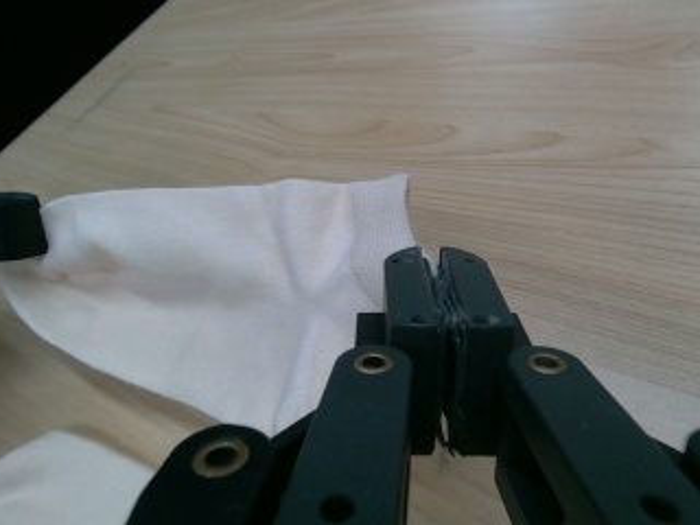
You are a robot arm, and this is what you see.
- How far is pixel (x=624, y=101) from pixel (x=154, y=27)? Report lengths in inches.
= 18
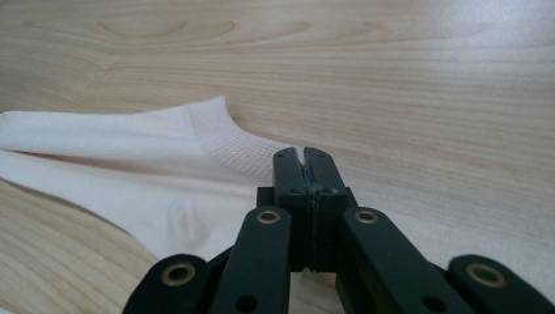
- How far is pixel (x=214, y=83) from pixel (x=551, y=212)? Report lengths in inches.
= 6
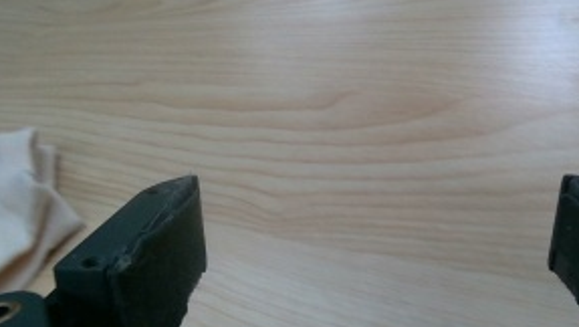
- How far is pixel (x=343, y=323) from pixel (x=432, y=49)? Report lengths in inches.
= 6
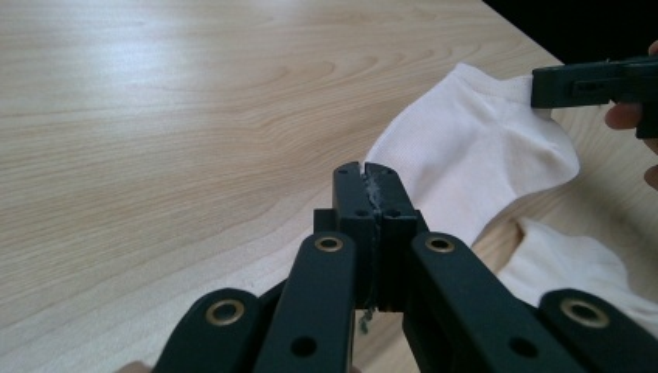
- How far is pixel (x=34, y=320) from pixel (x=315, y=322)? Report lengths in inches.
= 4
